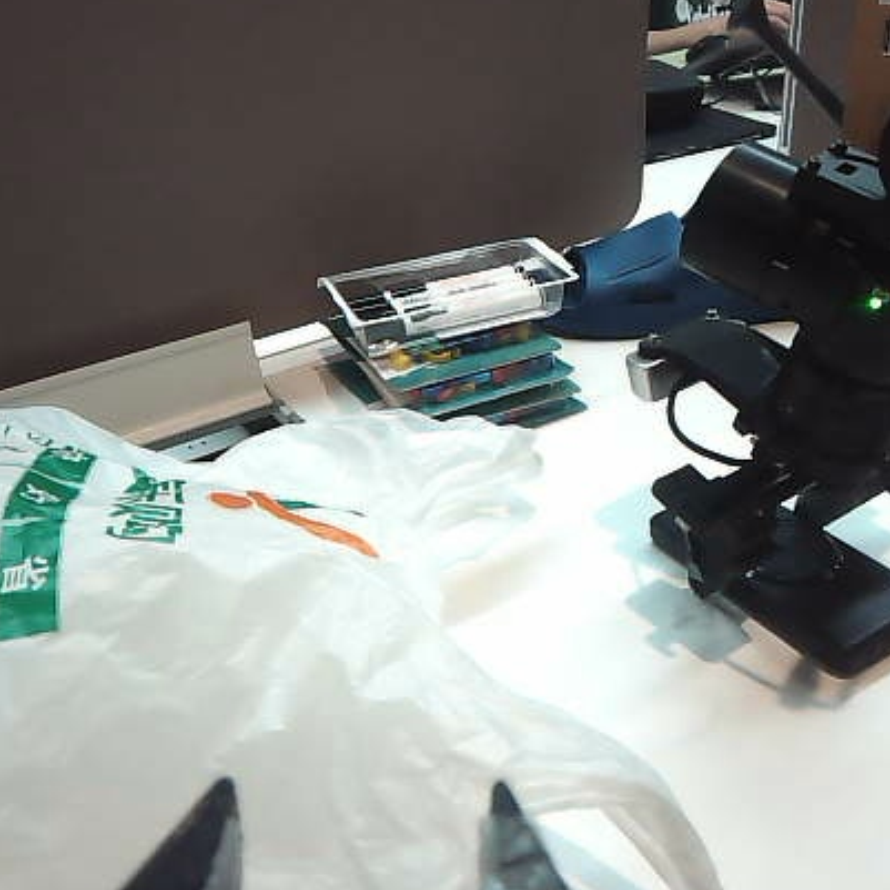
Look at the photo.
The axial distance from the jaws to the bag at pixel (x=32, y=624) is 19.0 centimeters.
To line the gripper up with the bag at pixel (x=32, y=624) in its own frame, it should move 13.2 centimeters left and 14.1 centimeters down.
